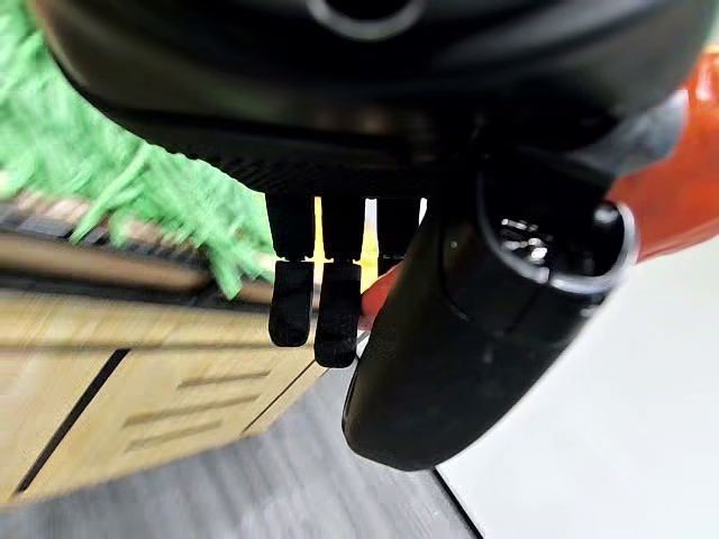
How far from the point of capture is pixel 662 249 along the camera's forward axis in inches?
3.37

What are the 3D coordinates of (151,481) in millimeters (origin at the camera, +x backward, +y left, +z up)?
(-719, 477, -417)

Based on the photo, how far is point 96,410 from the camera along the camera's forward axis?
430 millimetres

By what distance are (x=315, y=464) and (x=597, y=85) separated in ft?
4.021

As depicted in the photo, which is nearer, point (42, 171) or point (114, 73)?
point (114, 73)

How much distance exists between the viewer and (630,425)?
1.311 meters

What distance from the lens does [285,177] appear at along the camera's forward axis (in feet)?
0.243

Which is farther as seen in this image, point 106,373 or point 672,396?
point 672,396

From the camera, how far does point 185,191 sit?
0.330m

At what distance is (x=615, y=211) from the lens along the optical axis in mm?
63

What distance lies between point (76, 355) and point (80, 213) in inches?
7.60

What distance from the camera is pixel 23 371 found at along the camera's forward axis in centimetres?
31.4

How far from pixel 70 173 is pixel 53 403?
0.925 feet

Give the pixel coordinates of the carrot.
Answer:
[680, 185]

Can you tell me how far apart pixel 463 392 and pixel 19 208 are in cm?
26.7

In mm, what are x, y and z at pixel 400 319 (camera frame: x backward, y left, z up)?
(-69, -5, -7)

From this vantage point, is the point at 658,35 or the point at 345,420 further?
the point at 345,420

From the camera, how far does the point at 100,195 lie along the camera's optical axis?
0.248 m
